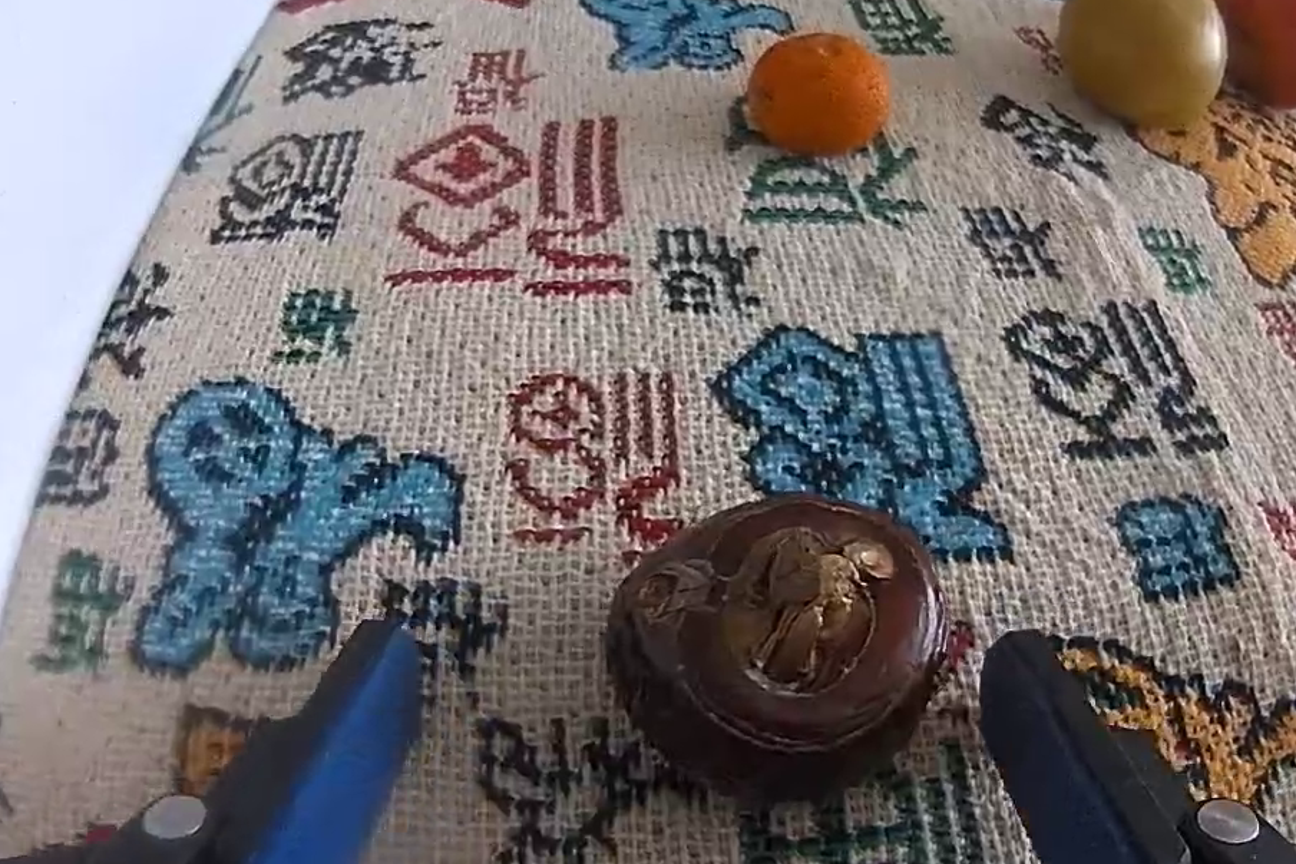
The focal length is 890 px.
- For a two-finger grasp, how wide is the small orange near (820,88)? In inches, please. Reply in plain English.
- Measured across, the small orange near (820,88) comes to 1.3 in.
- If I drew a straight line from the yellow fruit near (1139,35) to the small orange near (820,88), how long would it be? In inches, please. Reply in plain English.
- A straight line from the yellow fruit near (1139,35) to the small orange near (820,88) would be 3.6 in long.
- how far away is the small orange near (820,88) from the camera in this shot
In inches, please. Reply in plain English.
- The small orange near (820,88) is at a depth of 7.3 in.
